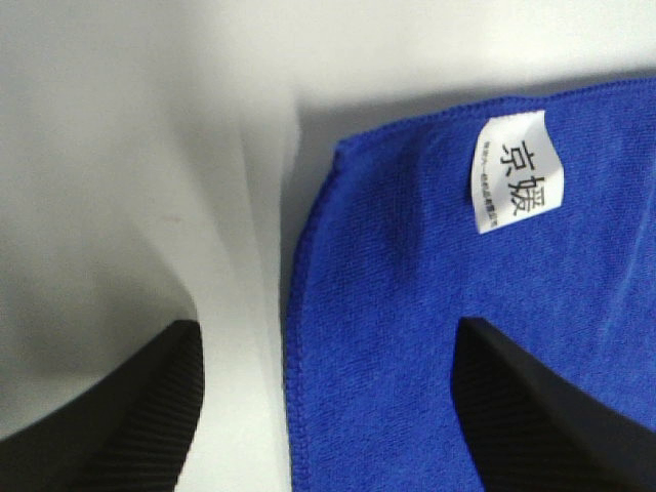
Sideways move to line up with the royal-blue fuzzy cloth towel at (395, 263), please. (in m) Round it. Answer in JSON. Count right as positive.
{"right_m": 0.02}
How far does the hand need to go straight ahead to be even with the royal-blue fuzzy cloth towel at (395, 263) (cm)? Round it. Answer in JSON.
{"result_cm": 3}
